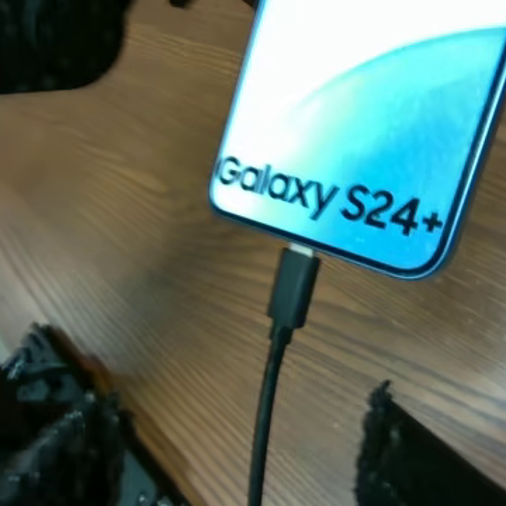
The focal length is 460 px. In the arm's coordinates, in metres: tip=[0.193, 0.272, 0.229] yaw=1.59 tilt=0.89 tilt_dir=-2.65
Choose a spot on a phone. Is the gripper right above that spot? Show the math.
Phone: at (374, 79)
Going straight down, the gripper lands at: (432, 415)
Gap right in the picture: about 0.031 m (measured parallel to the ground, though from here the point appears left of the landing spot)
Gap up in the picture: about 0.082 m
Picture right, in the arm's axes = (cos(yaw), sin(yaw)) = (cos(1.59), sin(1.59)) = (-0.019, 1.000)
Picture up, in the arm's axes = (-sin(yaw), cos(yaw)) = (-1.000, -0.019)
Move = gap right * picture right + gap up * picture up = 0.031 * (-0.019, 1.000) + 0.082 * (-1.000, -0.019) = (-0.083, 0.029) m
Target = tip + move = (0.193, 0.272) + (-0.083, 0.029) = (0.110, 0.301) m
Length of the move = sqrt((-0.083)^2 + 0.029^2) = 0.088 m
Lined up (within 0.02 m)? 0.088 >= 0.02, so no
